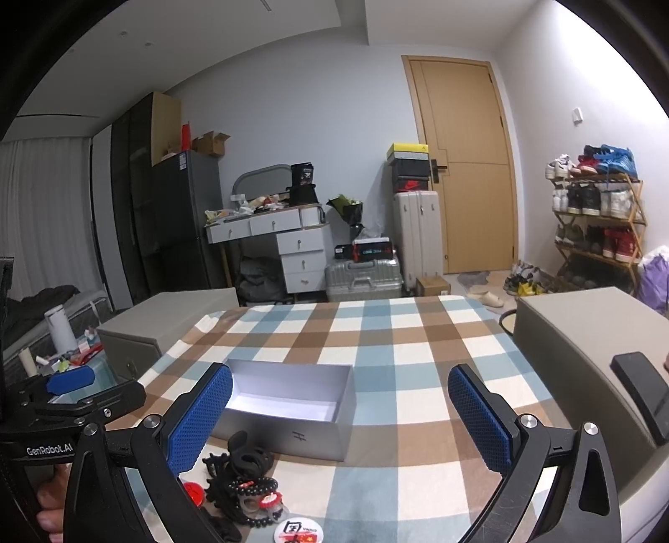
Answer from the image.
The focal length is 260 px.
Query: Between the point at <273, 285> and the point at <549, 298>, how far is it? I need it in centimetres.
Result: 192
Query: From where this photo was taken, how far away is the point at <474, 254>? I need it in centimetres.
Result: 212
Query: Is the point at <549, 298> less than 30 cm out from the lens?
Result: no
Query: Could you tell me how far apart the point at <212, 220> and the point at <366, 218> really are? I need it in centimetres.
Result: 130
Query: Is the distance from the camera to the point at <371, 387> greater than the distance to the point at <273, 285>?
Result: no
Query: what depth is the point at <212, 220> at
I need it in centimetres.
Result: 187
